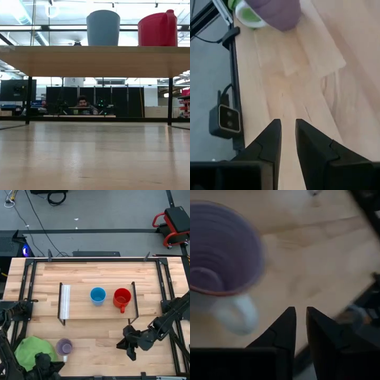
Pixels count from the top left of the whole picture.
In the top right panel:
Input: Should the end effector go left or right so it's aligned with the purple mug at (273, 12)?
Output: Left for the purple mug at (273, 12).
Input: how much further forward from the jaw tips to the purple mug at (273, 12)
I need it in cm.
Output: Looks like 22 centimeters.
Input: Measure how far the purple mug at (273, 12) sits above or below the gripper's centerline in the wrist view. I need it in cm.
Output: You need 9 centimeters up.
